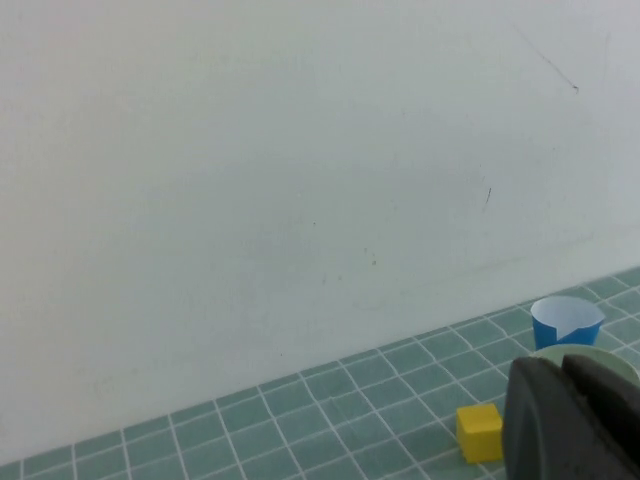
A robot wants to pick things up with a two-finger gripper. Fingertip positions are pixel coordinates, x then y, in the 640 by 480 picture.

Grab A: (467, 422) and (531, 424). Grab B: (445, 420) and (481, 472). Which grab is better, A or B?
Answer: B

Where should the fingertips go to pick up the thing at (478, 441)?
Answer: [[446, 441], [511, 442]]

